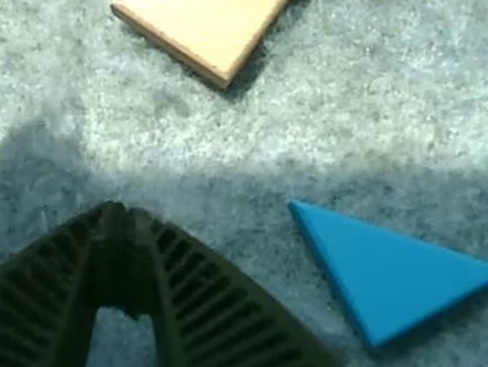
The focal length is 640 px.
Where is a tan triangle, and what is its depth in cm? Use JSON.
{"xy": [214, 20], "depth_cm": 15.5}
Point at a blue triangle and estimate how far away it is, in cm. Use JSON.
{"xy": [393, 279], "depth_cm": 13.8}
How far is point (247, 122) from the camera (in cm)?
15.7
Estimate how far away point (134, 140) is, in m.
0.157
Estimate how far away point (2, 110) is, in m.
0.160
